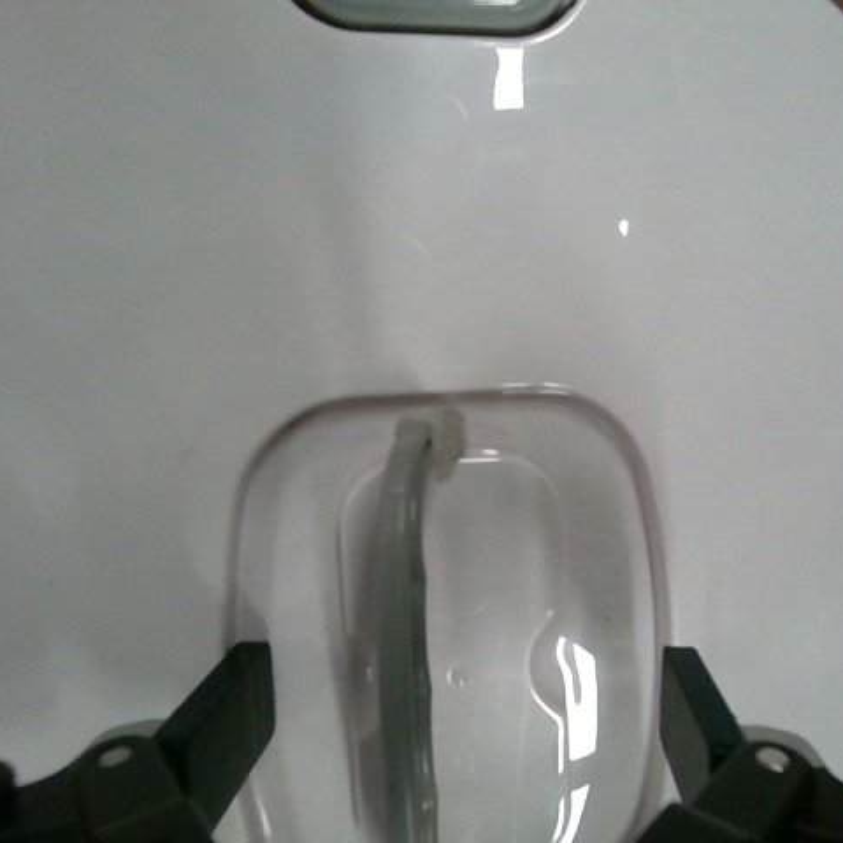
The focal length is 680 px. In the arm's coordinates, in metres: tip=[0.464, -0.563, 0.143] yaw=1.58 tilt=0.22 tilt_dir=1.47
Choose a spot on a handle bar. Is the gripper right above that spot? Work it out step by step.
Handle bar: pixel (403, 599)
Where the gripper would land: (465, 686)
Gap right in the image: about -0.014 m
Gap up in the image: about 0.025 m
Image right, in the arm's axes = (cos(yaw), sin(yaw)) = (cos(1.58), sin(1.58)) = (-0.009, 1.000)
Image up, in the arm's axes = (-sin(yaw), cos(yaw)) = (-1.000, -0.009)
Move = gap right * image right + gap up * image up = -0.014 * (-0.009, 1.000) + 0.025 * (-1.000, -0.009) = (-0.025, -0.014) m
Goal = tip + move = (0.464, -0.563) + (-0.025, -0.014) = (0.439, -0.577) m
Length of the move = sqrt((-0.025)^2 + (-0.014)^2) = 0.029 m
Lined up (within 0.02 m)? 0.029 >= 0.02, so no
